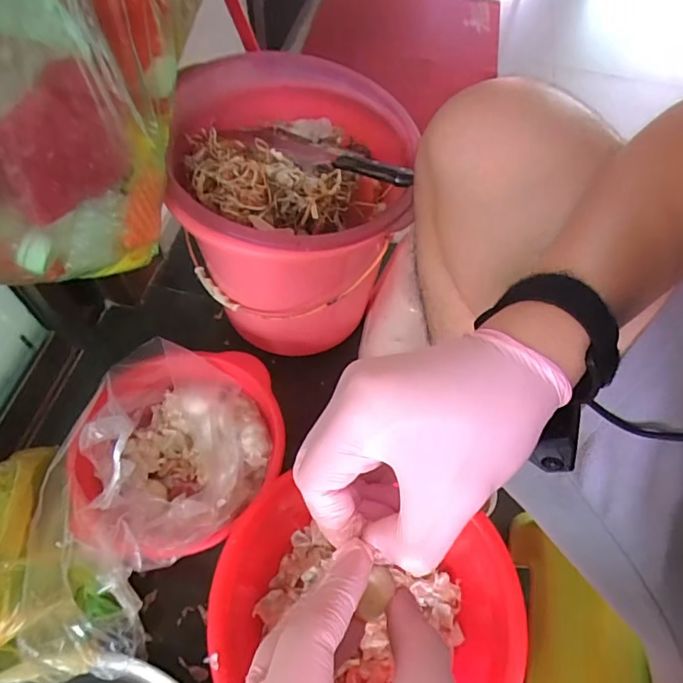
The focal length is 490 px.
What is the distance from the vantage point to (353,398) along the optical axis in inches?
8.13

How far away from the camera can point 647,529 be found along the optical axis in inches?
13.99

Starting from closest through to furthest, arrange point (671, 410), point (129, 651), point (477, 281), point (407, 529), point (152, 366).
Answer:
point (407, 529) → point (671, 410) → point (477, 281) → point (129, 651) → point (152, 366)

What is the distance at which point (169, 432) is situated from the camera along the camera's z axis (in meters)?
0.72

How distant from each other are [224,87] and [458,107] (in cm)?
44.9

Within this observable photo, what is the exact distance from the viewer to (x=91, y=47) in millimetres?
331

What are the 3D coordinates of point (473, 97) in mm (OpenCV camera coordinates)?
(101, -186, 377)

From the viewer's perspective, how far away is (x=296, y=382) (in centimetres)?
85.6

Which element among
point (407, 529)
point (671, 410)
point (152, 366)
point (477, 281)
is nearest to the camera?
point (407, 529)

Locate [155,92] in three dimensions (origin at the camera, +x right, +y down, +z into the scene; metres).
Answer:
(-0.163, -0.217, 0.431)

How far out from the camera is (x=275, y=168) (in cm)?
59.0

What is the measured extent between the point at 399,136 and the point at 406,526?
1.973 feet

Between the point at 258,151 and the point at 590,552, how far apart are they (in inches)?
21.31

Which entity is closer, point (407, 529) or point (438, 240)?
point (407, 529)

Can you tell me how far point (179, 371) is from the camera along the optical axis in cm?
70.0

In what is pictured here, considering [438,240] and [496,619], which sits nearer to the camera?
[438,240]

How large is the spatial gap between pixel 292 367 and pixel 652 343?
0.59 m

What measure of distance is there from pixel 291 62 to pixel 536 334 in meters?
0.64

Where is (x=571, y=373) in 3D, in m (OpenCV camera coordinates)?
(0.107, 0.015, 0.229)

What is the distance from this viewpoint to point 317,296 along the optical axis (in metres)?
0.68

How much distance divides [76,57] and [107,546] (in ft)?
1.55

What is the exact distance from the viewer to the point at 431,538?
0.19m

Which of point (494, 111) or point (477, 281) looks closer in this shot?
point (494, 111)
